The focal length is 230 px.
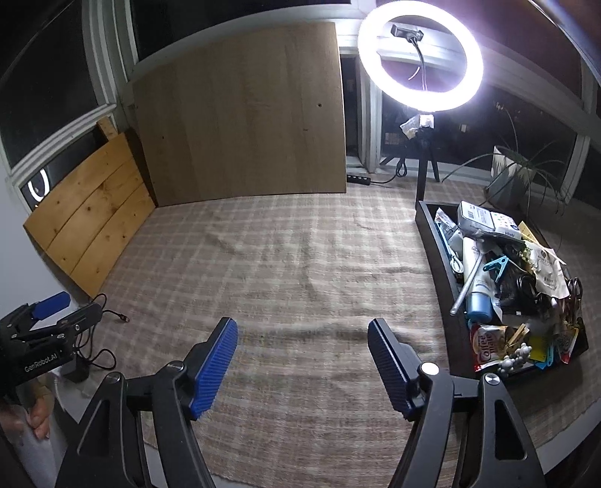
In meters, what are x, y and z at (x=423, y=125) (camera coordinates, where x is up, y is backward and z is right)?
(0.275, -0.390, 0.266)

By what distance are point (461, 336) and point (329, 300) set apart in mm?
193

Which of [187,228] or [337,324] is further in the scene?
[187,228]

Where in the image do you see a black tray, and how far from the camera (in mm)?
(437, 240), 331 mm

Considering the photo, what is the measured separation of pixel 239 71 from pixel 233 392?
59.4 cm

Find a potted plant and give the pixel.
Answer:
[514,172]

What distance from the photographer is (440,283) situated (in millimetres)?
298

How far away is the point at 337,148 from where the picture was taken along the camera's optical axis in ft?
1.55

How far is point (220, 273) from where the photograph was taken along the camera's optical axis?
0.39 m

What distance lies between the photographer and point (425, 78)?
1.055ft

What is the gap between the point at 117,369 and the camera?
0.27 metres

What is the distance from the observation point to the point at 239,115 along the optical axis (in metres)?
0.45

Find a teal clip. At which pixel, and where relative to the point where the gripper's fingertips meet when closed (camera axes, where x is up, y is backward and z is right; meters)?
(496, 264), offset (0.021, -0.106, 0.273)

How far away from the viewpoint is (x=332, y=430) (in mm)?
205

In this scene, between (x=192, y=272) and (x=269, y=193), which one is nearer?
(x=192, y=272)

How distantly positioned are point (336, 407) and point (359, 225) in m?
0.32

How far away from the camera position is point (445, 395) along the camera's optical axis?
0.171ft

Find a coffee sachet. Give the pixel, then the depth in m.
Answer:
[488,345], 0.196 m

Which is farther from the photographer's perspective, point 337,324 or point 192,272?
point 192,272

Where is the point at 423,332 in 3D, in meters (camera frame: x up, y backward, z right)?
(-0.106, -0.267, 0.167)

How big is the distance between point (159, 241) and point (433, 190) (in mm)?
673

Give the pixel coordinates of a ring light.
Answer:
(419, 56)
